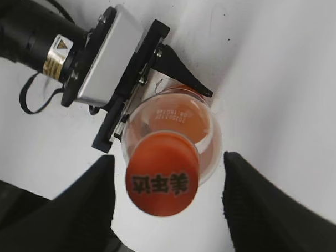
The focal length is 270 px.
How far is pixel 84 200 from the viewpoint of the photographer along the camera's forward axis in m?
0.083

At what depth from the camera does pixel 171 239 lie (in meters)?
0.363

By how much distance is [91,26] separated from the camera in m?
0.328

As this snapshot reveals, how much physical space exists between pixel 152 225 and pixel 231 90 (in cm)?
20.1

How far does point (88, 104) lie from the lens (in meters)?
0.199

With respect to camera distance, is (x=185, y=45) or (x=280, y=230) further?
(x=185, y=45)

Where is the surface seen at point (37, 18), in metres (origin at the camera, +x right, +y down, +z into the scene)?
(-0.111, -0.092, 0.233)

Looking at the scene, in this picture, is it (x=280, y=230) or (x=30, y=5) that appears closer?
(x=280, y=230)

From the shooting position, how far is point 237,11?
12.20 inches

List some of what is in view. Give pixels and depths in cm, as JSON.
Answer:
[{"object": "orange cap", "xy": [161, 180], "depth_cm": 10.2}]

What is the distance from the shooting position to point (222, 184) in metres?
0.345

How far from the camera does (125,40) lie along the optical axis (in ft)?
0.618

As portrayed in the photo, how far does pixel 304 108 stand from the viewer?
12.60 inches

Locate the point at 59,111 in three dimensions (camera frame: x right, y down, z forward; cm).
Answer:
(-13.8, -1.8, 34.9)

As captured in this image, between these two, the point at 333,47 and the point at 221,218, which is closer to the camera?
the point at 333,47

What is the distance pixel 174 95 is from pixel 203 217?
0.240 meters

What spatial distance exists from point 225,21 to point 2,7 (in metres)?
0.222

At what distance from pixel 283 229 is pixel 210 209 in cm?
29.7
